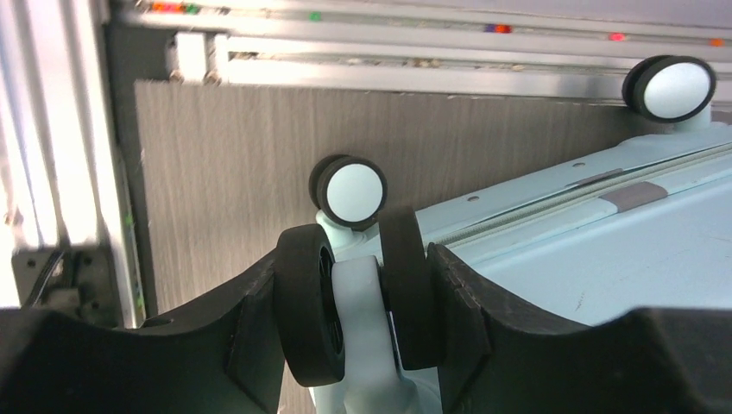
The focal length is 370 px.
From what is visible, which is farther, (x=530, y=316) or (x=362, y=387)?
(x=362, y=387)

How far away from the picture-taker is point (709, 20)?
0.398 m

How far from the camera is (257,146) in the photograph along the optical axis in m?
0.313

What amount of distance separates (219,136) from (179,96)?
4.3 centimetres

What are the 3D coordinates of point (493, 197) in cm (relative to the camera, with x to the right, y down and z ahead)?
(11.5, -0.9, 33.7)

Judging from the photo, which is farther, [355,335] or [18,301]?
[18,301]

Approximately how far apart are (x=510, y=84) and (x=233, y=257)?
30.4 cm

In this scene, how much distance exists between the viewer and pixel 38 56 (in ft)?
0.889

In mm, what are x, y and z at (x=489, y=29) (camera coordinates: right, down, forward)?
(120, -173, 359)

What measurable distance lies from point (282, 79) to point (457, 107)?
15.5cm

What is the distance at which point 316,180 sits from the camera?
318mm

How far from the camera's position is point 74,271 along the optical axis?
305mm

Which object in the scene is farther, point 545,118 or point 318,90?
point 545,118

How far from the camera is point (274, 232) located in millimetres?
333

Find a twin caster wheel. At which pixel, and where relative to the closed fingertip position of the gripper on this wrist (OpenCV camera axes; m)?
(306, 320), offset (-0.014, 0.014, -0.042)

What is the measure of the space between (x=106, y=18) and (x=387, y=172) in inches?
10.04

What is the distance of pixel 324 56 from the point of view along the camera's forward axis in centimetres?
32.8

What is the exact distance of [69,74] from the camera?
0.909ft
